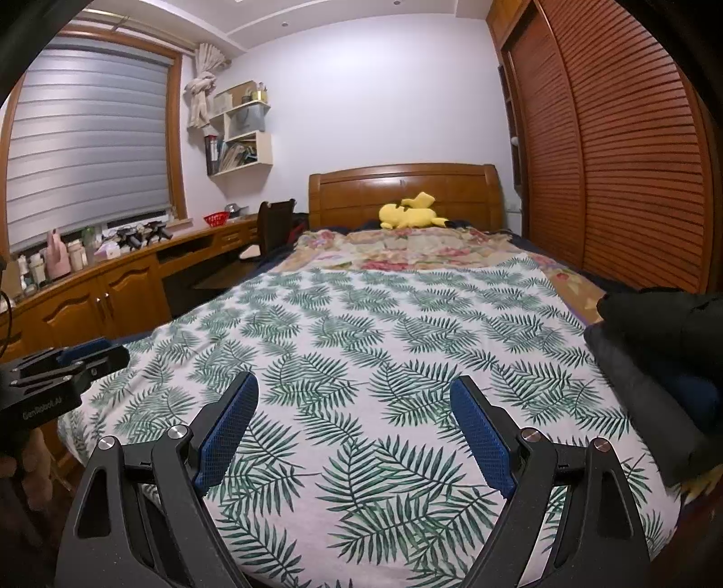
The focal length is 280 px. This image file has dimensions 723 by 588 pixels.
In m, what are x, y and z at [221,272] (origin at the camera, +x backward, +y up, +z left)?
(-1.703, 0.190, 0.874)

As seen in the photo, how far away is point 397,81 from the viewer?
165.4cm

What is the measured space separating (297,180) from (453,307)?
6.091 ft

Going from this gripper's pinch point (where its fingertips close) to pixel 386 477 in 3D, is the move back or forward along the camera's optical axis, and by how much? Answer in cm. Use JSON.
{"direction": "forward", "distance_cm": 12.8}

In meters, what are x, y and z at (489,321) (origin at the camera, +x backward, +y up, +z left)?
(-0.595, -0.049, -0.319)

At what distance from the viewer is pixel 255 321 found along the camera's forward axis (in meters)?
0.697

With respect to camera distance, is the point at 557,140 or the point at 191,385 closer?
the point at 191,385

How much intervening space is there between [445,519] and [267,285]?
40.04 inches

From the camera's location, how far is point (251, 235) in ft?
6.646

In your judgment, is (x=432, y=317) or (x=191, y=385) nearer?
(x=191, y=385)

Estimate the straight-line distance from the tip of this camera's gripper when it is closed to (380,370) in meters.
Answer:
0.363

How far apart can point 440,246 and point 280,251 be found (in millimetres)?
909

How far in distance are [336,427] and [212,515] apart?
20.5 centimetres

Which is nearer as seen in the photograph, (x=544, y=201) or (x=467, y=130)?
(x=544, y=201)

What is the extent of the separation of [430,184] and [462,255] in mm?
855

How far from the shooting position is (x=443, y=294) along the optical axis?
31.12 inches

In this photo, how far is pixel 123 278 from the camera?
95.6 centimetres

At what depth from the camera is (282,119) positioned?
191.8cm

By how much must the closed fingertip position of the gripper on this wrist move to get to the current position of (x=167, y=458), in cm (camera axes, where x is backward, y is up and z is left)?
(7.1, -0.9, 5.5)

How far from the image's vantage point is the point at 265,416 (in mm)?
374

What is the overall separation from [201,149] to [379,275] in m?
1.963

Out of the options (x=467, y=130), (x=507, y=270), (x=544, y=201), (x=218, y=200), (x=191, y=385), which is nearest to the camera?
(x=191, y=385)

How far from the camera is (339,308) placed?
776mm

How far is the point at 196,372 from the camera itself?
50.7 centimetres

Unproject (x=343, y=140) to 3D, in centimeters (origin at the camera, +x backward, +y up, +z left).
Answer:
(-191.3, 124.3, 7.2)

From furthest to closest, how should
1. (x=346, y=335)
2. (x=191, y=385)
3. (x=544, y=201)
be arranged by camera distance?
(x=544, y=201) > (x=346, y=335) > (x=191, y=385)

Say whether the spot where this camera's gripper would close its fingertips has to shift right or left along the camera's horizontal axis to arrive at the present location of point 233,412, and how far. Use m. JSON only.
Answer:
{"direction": "left", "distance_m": 0.045}
